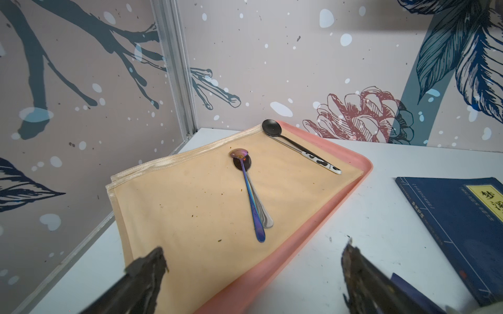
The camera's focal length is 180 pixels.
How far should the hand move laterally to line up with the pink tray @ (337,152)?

right 18.2 cm

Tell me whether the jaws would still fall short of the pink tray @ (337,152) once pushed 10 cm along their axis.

yes

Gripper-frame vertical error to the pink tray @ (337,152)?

down 7.8 cm

